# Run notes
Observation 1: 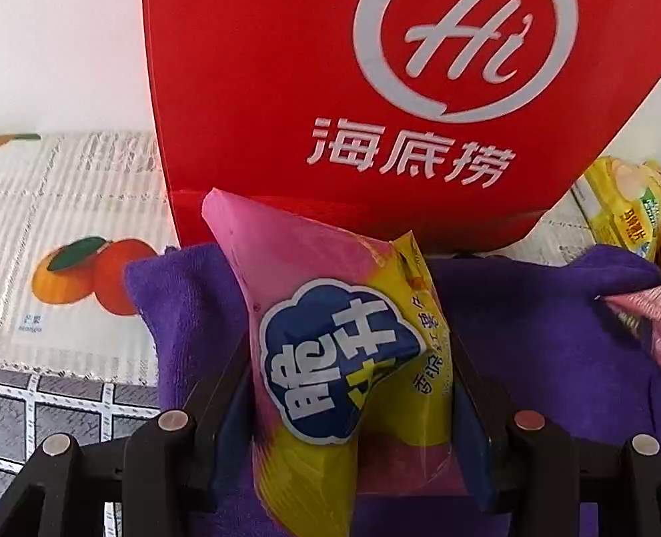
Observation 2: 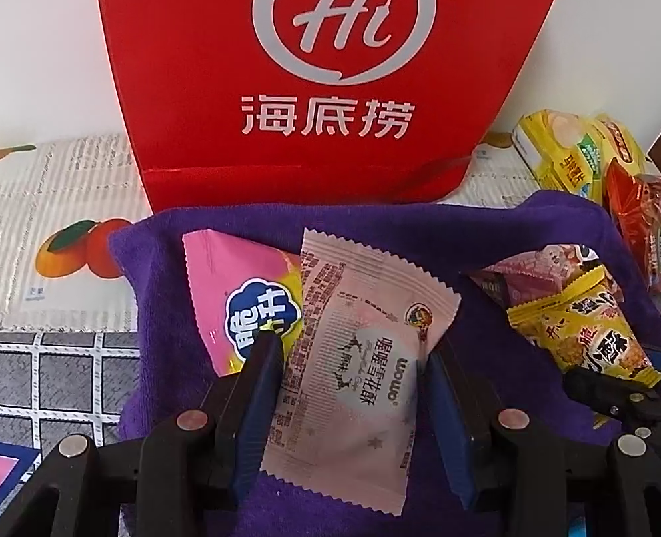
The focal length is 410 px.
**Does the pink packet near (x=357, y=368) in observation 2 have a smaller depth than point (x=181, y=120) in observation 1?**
Yes

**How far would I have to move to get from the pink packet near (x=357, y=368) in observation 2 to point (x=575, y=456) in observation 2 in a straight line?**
2.4 in

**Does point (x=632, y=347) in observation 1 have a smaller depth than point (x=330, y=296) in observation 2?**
No

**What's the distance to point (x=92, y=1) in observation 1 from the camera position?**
7.1 in

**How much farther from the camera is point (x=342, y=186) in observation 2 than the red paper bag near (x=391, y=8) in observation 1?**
5.9 in

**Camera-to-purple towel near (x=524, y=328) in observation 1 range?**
9.1 in

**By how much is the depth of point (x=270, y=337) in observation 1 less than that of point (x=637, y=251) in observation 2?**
6.9 in

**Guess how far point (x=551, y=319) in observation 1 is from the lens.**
9.3 in

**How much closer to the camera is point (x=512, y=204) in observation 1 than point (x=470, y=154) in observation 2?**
2.0 in

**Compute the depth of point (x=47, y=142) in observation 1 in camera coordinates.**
9.6 in

